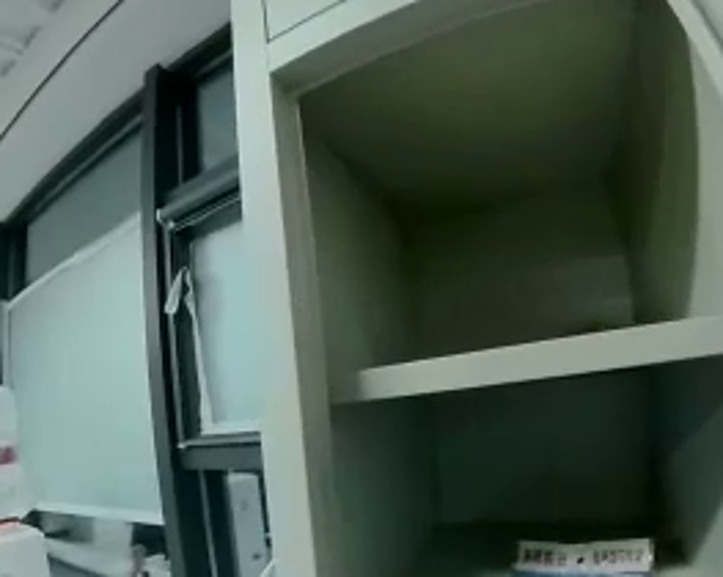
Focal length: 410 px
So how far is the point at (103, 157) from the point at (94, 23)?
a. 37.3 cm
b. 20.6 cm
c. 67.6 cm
c.
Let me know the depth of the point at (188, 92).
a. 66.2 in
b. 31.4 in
a.
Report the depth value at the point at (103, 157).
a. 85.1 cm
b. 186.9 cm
b.
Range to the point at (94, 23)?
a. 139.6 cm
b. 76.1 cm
a.
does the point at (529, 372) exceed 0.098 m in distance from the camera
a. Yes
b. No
a.
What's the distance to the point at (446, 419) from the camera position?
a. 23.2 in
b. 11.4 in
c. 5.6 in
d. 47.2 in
a.
